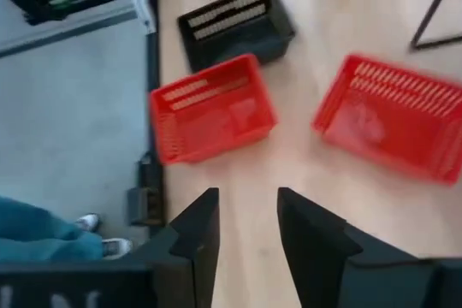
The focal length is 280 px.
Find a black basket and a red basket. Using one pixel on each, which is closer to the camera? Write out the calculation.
Black basket: pixel (233, 28), depth ≈ 45.7 cm
Red basket: pixel (402, 116), depth ≈ 35.4 cm
Compare the depths: 35.4 < 45.7
Closer: red basket
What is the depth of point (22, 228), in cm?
91.6
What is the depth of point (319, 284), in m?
0.073
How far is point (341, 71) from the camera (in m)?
0.330
